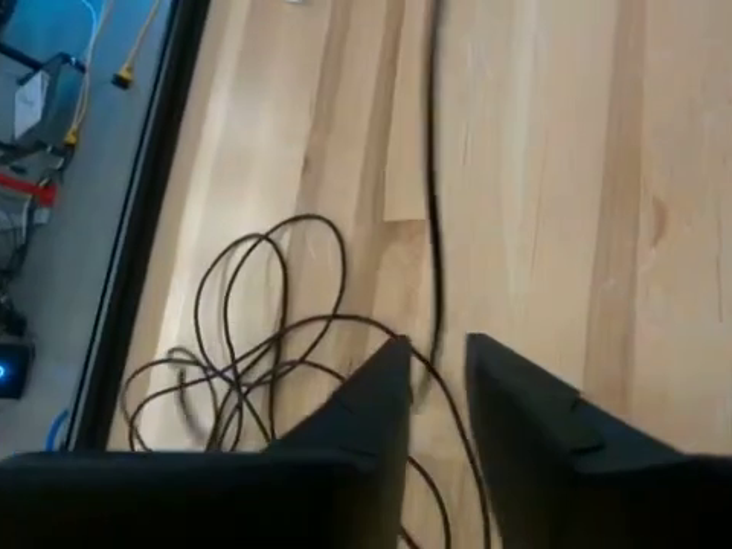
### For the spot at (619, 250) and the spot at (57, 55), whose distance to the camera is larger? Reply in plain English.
Seen from the camera, of the spot at (619, 250) and the spot at (57, 55) the further one is the spot at (57, 55).

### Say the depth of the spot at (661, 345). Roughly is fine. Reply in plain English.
From where the picture was taken, the spot at (661, 345) is about 16 centimeters away.

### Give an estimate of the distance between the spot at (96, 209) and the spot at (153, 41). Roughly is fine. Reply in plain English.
The spot at (153, 41) lies at a distance from the spot at (96, 209) of about 87 centimeters.

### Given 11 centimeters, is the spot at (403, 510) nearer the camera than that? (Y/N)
N

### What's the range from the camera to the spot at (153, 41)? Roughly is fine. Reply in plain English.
The distance between the lens and the spot at (153, 41) is 246 centimeters.

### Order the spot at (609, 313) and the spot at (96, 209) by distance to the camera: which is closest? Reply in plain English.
In this photo, of the spot at (609, 313) and the spot at (96, 209), the one closer to the camera is the spot at (609, 313).

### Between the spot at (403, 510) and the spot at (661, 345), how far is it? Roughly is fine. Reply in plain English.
As the crow flies, the spot at (661, 345) to the spot at (403, 510) is 12 centimeters.

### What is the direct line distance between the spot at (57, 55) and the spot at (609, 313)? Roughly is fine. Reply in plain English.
The spot at (609, 313) lies at a distance from the spot at (57, 55) of about 347 centimeters.

